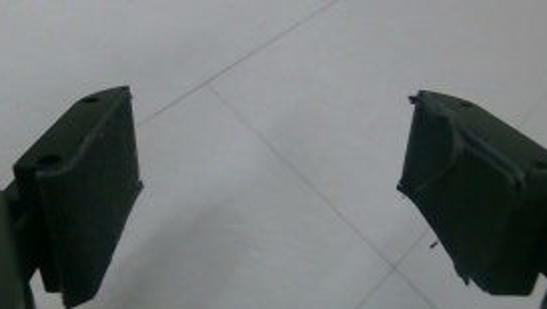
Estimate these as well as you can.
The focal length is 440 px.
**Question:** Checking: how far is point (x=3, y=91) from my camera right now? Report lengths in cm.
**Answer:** 14.5 centimeters.

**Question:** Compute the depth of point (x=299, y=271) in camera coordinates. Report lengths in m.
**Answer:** 0.137 meters.

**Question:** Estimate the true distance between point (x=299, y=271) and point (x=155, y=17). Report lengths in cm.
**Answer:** 11.5 centimeters.

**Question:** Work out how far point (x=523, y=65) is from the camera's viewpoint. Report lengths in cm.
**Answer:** 19.9 centimeters.

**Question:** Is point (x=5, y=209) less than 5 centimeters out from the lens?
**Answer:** No.

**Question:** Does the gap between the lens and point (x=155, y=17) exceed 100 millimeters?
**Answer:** Yes.

